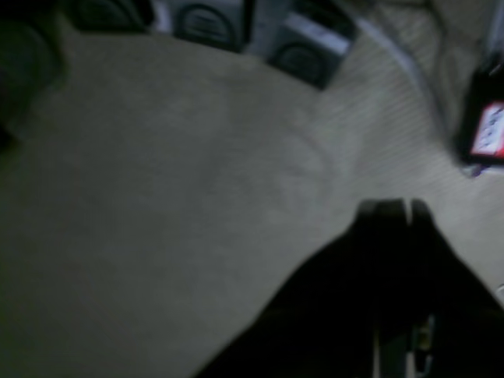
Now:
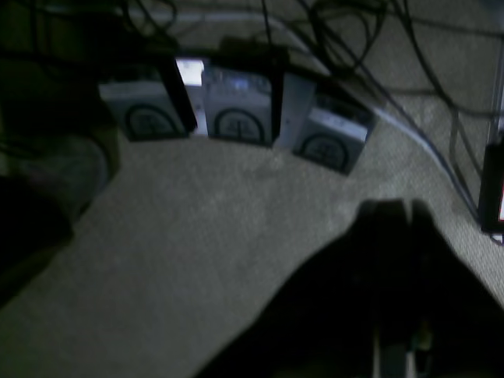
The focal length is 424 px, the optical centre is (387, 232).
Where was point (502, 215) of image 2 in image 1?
[476, 148]
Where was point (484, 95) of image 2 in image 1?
[476, 14]
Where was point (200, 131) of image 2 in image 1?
[161, 27]
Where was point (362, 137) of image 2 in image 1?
[342, 51]
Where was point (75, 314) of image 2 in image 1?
[24, 213]
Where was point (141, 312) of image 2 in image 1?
[97, 215]
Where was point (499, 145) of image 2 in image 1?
[485, 72]
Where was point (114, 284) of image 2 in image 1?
[66, 185]
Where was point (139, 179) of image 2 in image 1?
[90, 73]
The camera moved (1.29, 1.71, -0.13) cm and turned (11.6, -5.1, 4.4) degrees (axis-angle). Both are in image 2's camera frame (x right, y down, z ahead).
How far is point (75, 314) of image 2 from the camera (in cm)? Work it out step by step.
In image 1: (24, 213)
Lens distortion: too large to triangulate
Depth by eye ≈ 88.3 cm
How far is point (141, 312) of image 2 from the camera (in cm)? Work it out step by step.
In image 1: (97, 215)
Lens distortion: small
Corrected for the turn = (97, 215) rotated by (-11.6, 5.1, -4.4) degrees = (148, 320)
Parallax in y = 320 − 312 = 8 px, too small to triangulate
Depth by eye ≈ 87.7 cm
